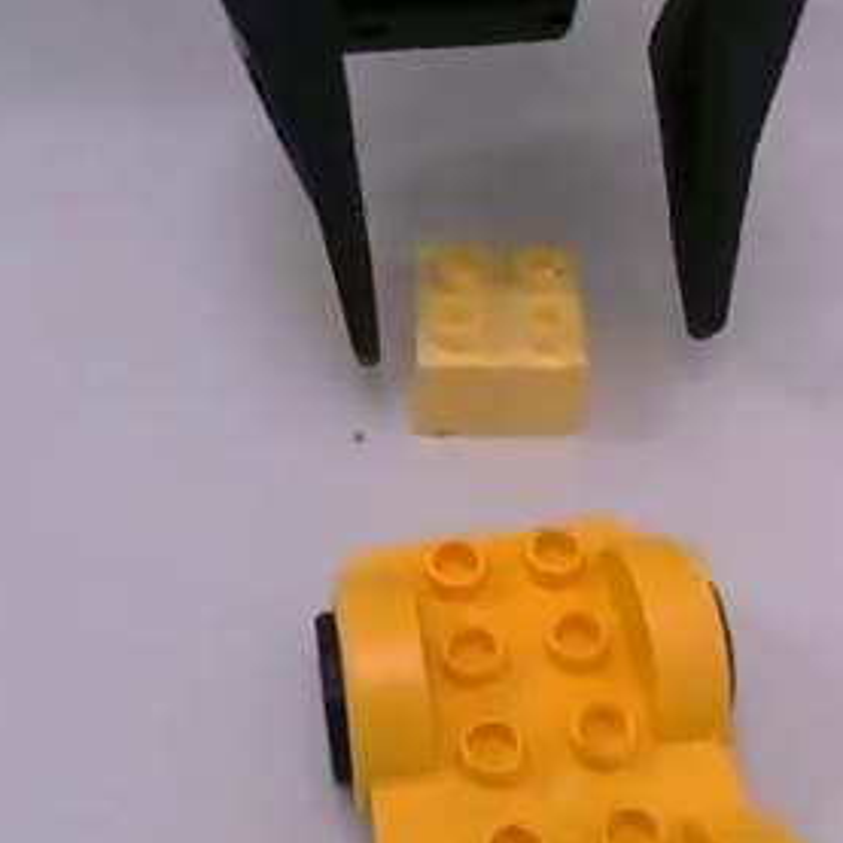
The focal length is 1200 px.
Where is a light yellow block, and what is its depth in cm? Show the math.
Pixel: (500, 314)
Opposite edges: (500, 254), (500, 433)
Apparent span = 433 − 254 = 179 px
Physical span ≈ 3.7 cm
Distance from the camera = focal length × physical span ÷ apparent span = 1200 × 3.7 ÷ 179 = 24.8 cm
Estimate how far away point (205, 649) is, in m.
0.20
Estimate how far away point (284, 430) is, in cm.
23.7
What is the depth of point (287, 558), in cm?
21.7
